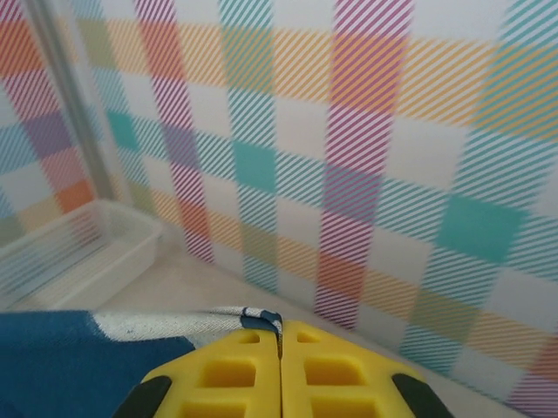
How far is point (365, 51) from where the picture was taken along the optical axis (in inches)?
15.94

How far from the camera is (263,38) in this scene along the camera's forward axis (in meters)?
0.464

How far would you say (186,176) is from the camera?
2.322 ft

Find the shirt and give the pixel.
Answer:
(71,367)

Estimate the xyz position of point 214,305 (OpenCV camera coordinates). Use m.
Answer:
(-0.126, 0.200, 0.721)

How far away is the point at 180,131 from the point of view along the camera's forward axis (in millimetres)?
648

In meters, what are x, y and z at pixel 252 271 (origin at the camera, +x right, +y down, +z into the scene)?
(-0.049, 0.134, 0.751)

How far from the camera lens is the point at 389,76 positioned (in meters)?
0.405

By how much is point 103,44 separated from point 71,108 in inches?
7.66

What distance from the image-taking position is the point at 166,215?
2.707 ft

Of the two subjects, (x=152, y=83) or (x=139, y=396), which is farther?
(x=152, y=83)

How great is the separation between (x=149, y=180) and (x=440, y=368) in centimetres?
70.3

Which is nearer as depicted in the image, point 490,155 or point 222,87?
point 490,155

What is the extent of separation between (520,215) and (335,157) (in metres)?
0.241

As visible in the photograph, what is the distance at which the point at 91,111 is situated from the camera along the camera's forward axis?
0.767 metres

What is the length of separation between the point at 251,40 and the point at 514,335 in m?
0.565

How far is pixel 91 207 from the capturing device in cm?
86.7

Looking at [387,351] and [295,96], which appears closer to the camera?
[295,96]
